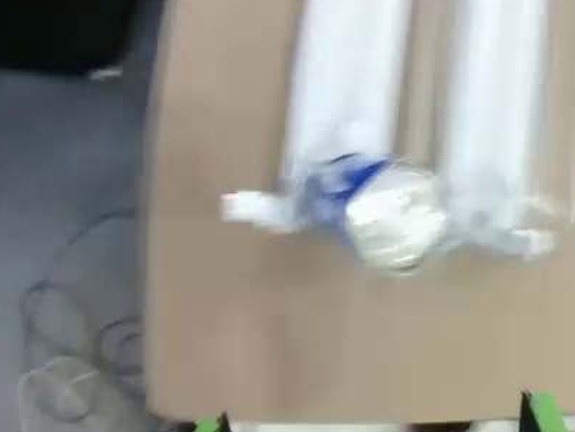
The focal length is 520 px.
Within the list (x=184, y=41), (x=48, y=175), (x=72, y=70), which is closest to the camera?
(x=184, y=41)

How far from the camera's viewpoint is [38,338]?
125.2 centimetres

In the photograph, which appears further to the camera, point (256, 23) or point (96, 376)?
point (96, 376)

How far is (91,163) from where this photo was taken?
4.026 ft

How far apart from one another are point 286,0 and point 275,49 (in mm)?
36

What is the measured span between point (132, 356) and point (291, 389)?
3.397 ft

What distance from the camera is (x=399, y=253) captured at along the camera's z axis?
22.5cm

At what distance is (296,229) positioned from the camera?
360 millimetres

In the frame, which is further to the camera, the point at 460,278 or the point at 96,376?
the point at 96,376

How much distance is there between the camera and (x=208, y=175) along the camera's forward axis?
0.35m

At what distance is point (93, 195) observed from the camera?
1.24 meters

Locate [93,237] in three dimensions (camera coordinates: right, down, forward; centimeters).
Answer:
(-48.8, 4.5, 125.0)

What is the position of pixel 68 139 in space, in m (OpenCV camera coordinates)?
(-0.541, -0.195, 1.210)

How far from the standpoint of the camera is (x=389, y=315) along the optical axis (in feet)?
1.24

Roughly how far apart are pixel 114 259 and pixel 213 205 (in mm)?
997

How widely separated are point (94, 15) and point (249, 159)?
0.61 m

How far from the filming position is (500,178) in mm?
372
